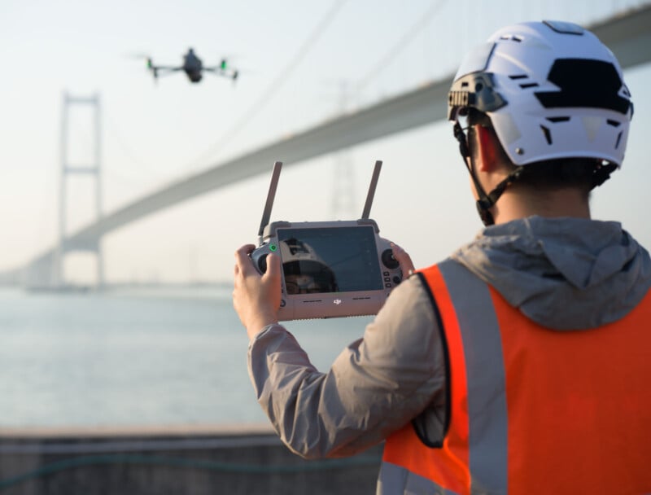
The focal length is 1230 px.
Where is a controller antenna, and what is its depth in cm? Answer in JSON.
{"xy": [269, 199], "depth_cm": 210.5}
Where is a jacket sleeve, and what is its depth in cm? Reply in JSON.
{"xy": [352, 379], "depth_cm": 169.0}
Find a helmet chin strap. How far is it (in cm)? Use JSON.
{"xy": [478, 188], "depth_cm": 179.2}
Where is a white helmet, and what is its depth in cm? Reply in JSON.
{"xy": [548, 93], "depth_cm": 172.6}
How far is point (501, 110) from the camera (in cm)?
174.5
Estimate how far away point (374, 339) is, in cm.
167.0
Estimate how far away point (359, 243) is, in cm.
216.8
